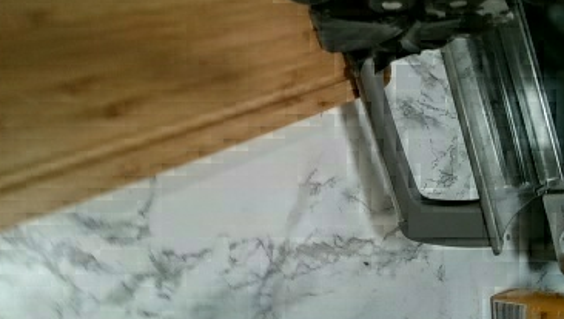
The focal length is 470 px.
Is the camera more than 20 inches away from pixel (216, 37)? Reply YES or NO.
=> NO
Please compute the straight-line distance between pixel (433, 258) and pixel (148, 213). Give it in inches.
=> 9.3 inches
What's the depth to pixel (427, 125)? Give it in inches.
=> 15.8 inches
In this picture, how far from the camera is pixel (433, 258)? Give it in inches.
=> 15.0 inches
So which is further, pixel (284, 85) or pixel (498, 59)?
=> pixel (498, 59)
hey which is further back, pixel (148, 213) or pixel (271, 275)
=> pixel (271, 275)
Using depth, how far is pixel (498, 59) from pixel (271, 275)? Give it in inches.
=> 11.5 inches
